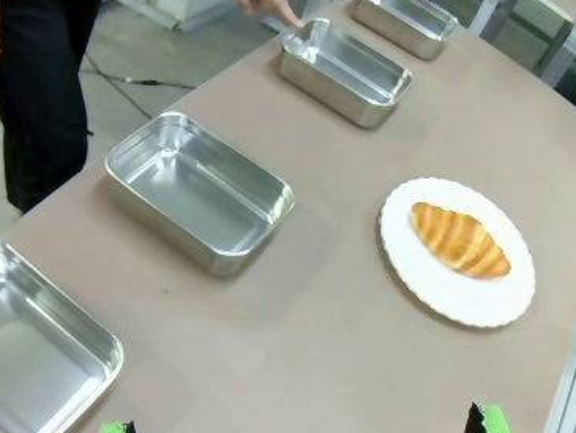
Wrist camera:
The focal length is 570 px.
1. The croissant seen at (456,237), length end to end? In cm, please. Digits only.
14
2. Checking: how far is the croissant seen at (456,237) from my camera right now? In cm, please. Digits only.
68
